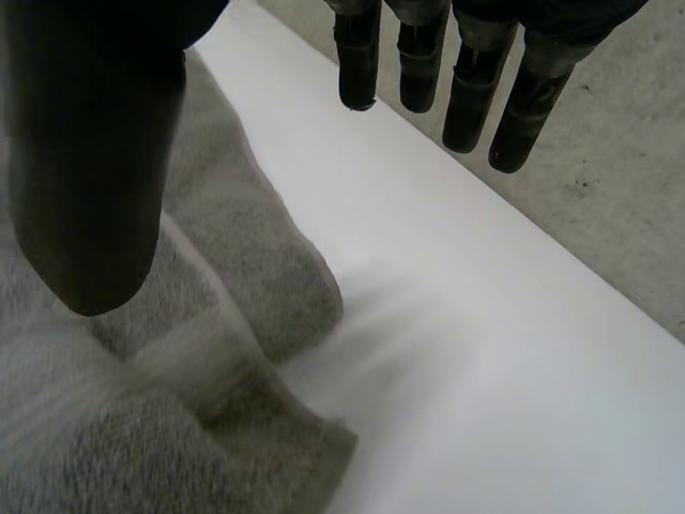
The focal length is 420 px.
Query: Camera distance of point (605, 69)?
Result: 49.3 centimeters
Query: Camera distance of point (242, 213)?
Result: 27.0 centimeters
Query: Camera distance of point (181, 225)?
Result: 24.6 centimeters
